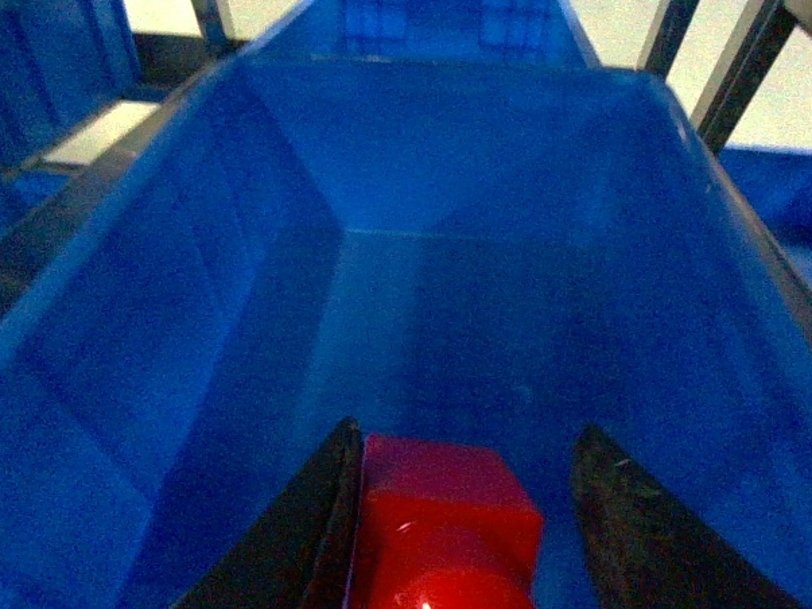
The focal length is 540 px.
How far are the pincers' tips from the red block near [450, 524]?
~0.022 metres.
